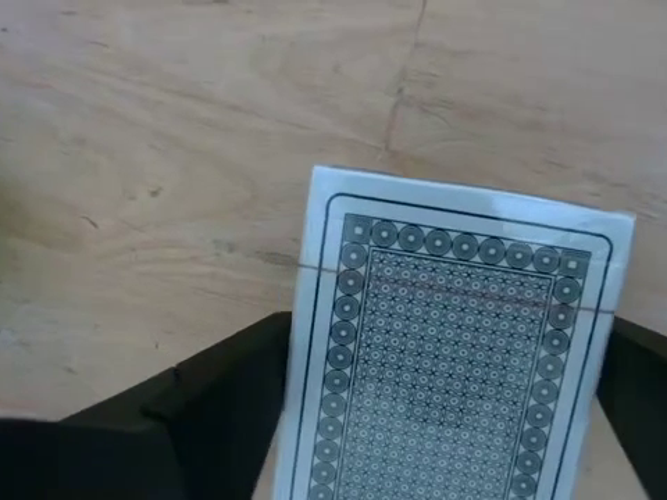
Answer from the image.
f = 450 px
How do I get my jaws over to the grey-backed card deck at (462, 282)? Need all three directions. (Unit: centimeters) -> That's 0.4 cm to the right, 1.7 cm up and 1.0 cm back.
